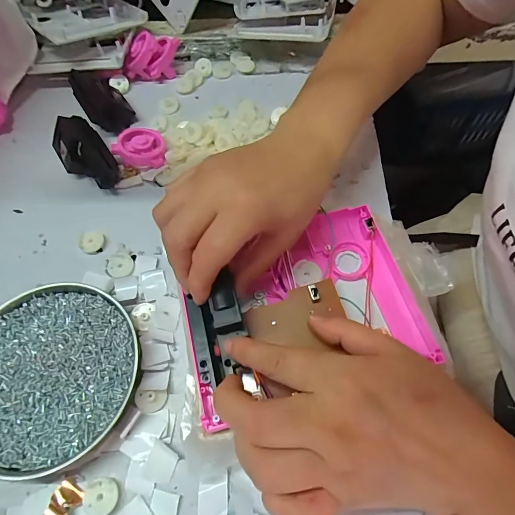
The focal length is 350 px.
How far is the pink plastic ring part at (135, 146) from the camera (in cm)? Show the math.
Edge pixels: (110, 148), (167, 148)
Physical size ≈ 6.0 cm
Size in pixels = 167 - 110 = 57 px
Depth = focal length × physical size / size in pixels = 350 × 6.0 / 57 = 36.8 cm
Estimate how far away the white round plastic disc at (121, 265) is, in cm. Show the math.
Edge pixels: (105, 266), (134, 266)
Physical size ≈ 2.6 cm
Size in pixels = 134 - 105 = 29 px
Depth = focal length × physical size / size in pixels = 350 × 2.6 / 29 = 31.4 cm
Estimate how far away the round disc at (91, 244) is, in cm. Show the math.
Edge pixels: (78, 242), (106, 242)
Physical size ≈ 2.6 cm
Size in pixels = 106 - 78 = 28 px
Depth = focal length × physical size / size in pixels = 350 × 2.6 / 28 = 32.5 cm
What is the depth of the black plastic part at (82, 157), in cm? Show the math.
Edge pixels: (59, 116), (107, 189)
Physical size ≈ 9.2 cm
Size in pixels = √((107 - 59)² + (189 - 116)²) = 87 px
Depth = focal length × physical size / size in pixels = 350 × 9.2 / 87 = 37.0 cm
